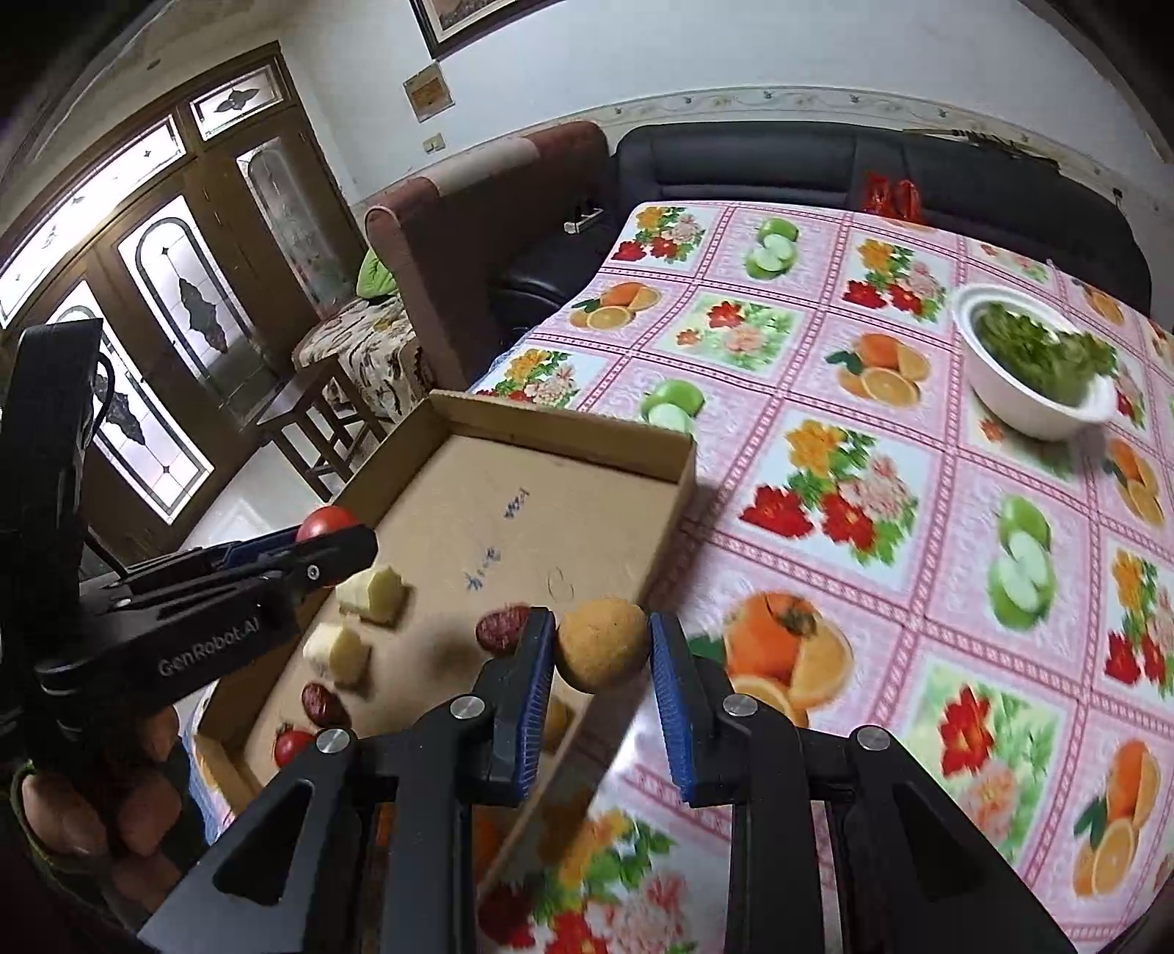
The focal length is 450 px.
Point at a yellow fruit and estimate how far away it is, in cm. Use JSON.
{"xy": [602, 643], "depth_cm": 10.7}
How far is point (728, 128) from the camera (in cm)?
103.8
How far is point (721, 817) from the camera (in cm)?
14.8
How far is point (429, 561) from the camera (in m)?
0.261
